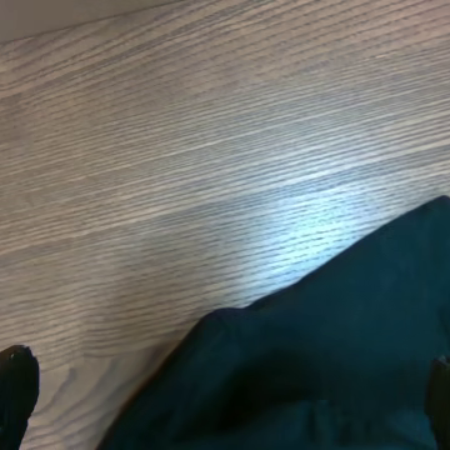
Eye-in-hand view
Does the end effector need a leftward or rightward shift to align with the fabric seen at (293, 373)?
It's right for the fabric seen at (293, 373).
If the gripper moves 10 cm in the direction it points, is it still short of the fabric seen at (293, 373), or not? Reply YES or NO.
YES
